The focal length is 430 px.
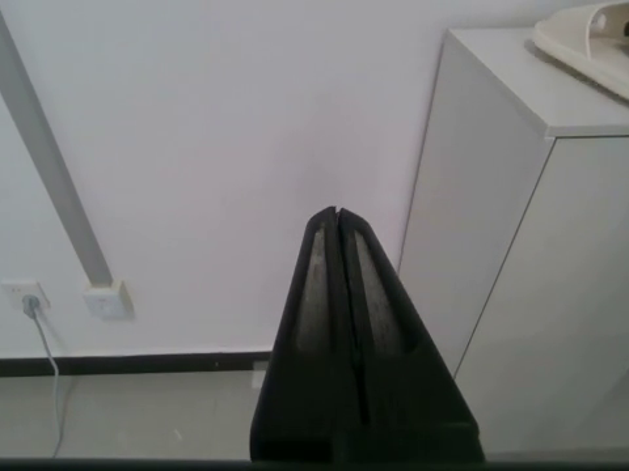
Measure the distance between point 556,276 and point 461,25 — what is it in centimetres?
30.5

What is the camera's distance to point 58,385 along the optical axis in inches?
32.49

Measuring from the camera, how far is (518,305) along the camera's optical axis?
0.42 m

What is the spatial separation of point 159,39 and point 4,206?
1.121 ft

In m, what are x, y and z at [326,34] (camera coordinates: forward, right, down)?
(0.496, 0.014, -0.233)

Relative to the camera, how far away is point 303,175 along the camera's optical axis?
601 mm

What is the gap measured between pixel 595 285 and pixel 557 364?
141mm

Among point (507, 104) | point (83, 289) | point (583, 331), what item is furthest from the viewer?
point (83, 289)

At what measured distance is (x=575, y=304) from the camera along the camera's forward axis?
1.419 ft

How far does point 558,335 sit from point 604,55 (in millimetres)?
282

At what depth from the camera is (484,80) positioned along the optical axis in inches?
15.33

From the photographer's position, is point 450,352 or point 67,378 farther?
point 67,378

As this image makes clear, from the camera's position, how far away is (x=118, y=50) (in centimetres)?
48.1

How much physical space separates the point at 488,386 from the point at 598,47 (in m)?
0.39

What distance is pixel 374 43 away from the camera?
1.661 ft

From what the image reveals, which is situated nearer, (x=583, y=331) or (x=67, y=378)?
(x=583, y=331)

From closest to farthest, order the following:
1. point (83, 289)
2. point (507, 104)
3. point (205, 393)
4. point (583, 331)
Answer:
point (507, 104), point (583, 331), point (83, 289), point (205, 393)

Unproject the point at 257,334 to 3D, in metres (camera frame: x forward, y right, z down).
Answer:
(0.814, -0.110, 0.189)

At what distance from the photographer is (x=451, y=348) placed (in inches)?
19.99

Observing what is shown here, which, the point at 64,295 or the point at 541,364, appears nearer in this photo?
the point at 541,364

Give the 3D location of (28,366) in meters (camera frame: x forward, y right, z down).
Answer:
(0.812, -0.563, 0.259)

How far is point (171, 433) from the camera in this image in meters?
0.78

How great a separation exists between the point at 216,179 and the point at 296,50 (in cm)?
20.4
